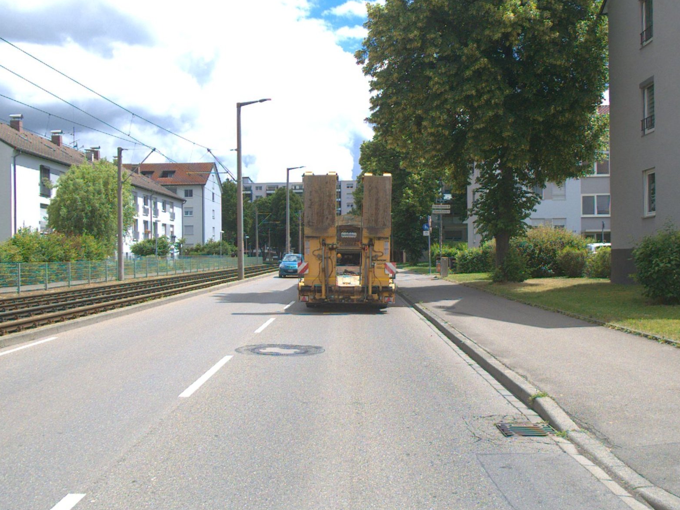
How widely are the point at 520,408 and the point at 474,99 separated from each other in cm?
1801

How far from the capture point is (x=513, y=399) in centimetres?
756

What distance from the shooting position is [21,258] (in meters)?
32.1

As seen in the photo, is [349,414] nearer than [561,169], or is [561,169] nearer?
[349,414]

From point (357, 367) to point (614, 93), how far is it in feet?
62.0

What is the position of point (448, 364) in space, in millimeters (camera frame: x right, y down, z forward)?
(1520, 1459, 9816)

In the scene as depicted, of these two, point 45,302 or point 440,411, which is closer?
point 440,411

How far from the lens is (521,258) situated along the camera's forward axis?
88.4 feet

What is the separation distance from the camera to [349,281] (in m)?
18.4

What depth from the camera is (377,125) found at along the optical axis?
25940 millimetres

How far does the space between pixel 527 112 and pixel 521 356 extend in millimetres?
16528

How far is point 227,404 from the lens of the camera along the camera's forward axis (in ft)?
23.1

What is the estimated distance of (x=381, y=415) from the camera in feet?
22.1

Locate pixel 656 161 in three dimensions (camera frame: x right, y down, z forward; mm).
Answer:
(9467, -2671, 21016)

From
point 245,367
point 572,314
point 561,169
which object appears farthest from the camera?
point 561,169

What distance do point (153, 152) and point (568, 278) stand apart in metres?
23.6

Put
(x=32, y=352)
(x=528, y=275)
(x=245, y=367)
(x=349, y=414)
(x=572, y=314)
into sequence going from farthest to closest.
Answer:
(x=528, y=275), (x=572, y=314), (x=32, y=352), (x=245, y=367), (x=349, y=414)

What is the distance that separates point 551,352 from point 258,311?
9900 mm

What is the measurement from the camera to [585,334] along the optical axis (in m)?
12.0

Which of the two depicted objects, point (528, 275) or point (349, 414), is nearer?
point (349, 414)

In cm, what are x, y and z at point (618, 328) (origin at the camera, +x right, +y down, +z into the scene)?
(498, 124, 1255)

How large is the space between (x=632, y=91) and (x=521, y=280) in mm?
7687

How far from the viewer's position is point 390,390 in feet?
26.2
